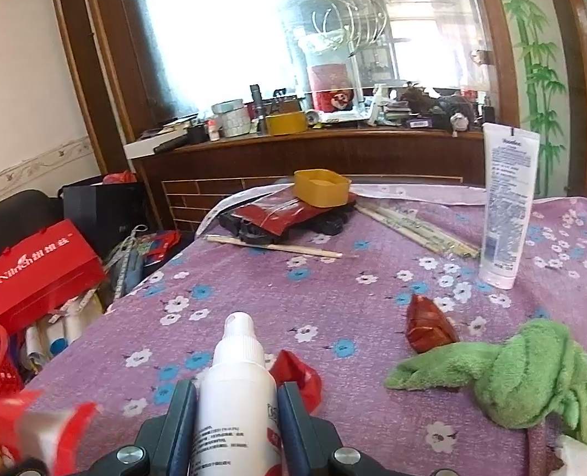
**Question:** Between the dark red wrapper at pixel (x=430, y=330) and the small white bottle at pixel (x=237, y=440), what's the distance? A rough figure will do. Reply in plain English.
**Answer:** Taking depth into account, the dark red wrapper at pixel (x=430, y=330) and the small white bottle at pixel (x=237, y=440) are 17 cm apart.

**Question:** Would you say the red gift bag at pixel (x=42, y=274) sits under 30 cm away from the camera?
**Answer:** no

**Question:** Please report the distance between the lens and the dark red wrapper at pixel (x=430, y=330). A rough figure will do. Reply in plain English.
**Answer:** The dark red wrapper at pixel (x=430, y=330) sits 21 cm from the camera.

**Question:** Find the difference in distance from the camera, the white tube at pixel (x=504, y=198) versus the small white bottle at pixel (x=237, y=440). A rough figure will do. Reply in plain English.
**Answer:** Compared with the small white bottle at pixel (x=237, y=440), the white tube at pixel (x=504, y=198) is farther from the lens by 20 cm.

